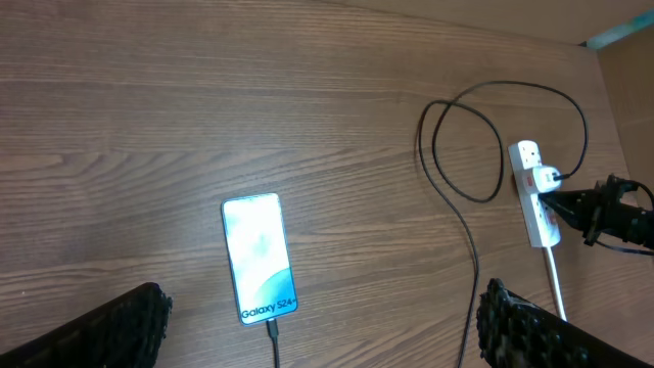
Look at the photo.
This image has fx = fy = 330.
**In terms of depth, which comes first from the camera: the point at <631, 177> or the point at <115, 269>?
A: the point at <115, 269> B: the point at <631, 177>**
A

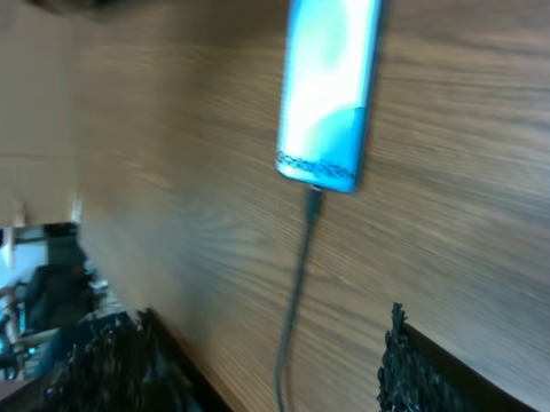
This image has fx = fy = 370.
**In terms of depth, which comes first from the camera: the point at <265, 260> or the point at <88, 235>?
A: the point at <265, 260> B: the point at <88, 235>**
A

